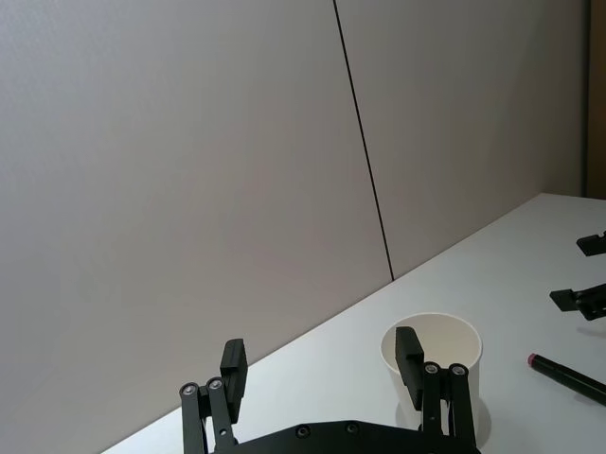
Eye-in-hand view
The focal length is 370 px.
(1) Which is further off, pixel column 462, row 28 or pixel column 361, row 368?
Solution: Pixel column 462, row 28.
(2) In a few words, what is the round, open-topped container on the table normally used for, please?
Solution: Holding drinks
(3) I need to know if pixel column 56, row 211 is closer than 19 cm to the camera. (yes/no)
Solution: No.
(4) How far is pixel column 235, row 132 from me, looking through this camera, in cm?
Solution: 45.9 cm.
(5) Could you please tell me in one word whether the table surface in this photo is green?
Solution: White
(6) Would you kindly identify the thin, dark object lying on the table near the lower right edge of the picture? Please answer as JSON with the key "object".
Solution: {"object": "pen or marker"}
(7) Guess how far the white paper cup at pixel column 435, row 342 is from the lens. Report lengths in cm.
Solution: 36.0 cm.
